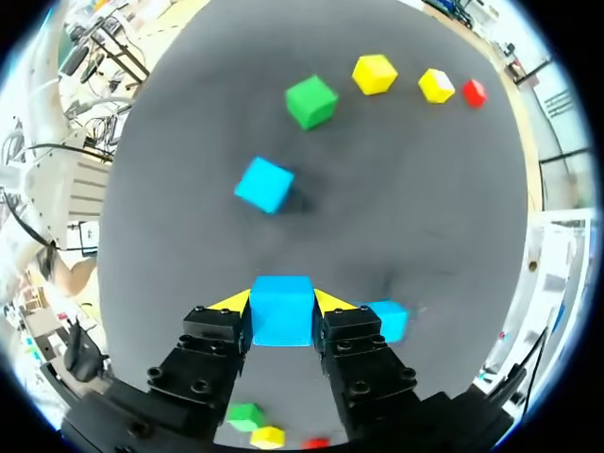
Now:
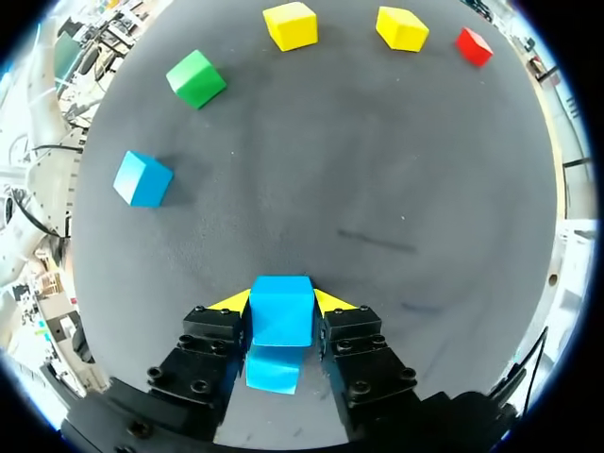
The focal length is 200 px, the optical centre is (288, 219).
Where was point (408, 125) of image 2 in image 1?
[441, 160]
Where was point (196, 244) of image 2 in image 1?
[320, 244]
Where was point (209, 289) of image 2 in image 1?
[329, 279]
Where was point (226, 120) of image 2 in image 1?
[337, 145]
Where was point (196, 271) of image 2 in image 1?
[318, 266]
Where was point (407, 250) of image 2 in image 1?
[443, 236]
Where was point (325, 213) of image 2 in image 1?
[406, 216]
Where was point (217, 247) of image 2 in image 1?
[339, 244]
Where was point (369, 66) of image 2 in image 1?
[419, 117]
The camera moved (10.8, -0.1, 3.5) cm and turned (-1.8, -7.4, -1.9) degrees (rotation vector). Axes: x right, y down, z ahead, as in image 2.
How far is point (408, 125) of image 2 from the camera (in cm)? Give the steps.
Match in image 1: (441, 160)
Lens distortion: too large to triangulate
Depth by eye ~ 10.3 cm
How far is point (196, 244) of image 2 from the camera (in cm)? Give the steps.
Match in image 1: (320, 244)
Lens distortion: too large to triangulate
Depth by eye ~ 12.4 cm
